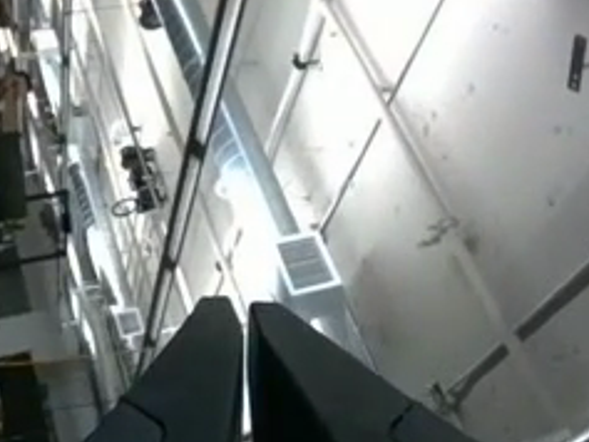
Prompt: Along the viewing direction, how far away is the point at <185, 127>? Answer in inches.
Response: roughly 199.0 inches

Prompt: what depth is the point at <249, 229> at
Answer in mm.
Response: roughly 4865 millimetres

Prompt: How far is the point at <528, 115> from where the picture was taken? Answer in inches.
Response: roughly 128.4 inches

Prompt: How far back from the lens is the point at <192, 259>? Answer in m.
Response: roughly 5.576 metres

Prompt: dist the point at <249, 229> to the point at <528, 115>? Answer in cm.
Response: roughly 203.6 centimetres

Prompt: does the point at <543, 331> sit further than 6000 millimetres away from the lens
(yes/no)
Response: no

